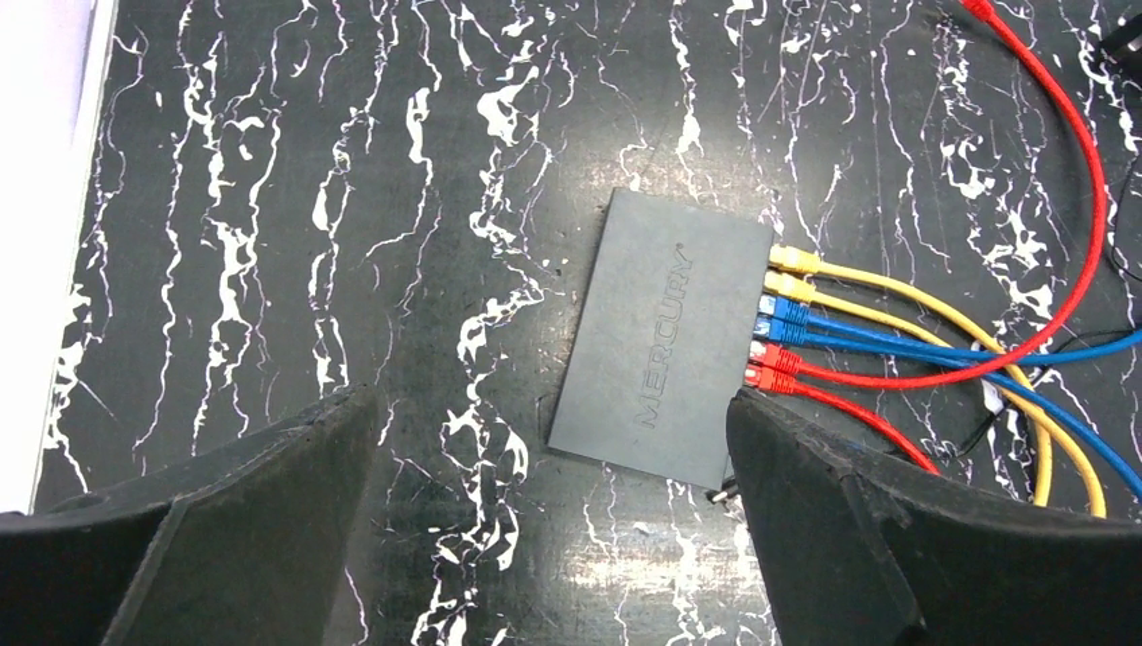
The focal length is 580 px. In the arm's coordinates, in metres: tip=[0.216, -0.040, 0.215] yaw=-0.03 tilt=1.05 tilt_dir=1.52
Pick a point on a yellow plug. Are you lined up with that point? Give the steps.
Yellow plug: at (791, 259)
Spot straight below the gripper: (543, 418)
Error right in the picture ≈ 0.150 m
Error up in the picture ≈ 0.095 m
Picture right, in the arm's axes = (cos(yaw), sin(yaw)) = (cos(-0.03), sin(-0.03)) = (1.000, -0.030)
Picture up, in the arm's axes = (-sin(yaw), cos(yaw)) = (0.030, 1.000)
Move = error right × picture right + error up × picture up = 0.150 × (1.000, -0.030) + 0.095 × (0.030, 1.000) = (0.153, 0.090) m
Target = tip + move = (0.216, -0.040) + (0.153, 0.090) = (0.369, 0.050) m
Length of the move = √(0.153² + 0.090²) = 0.178 m
Lined up (within 0.02 m)? 0.178 ≥ 0.02, so no
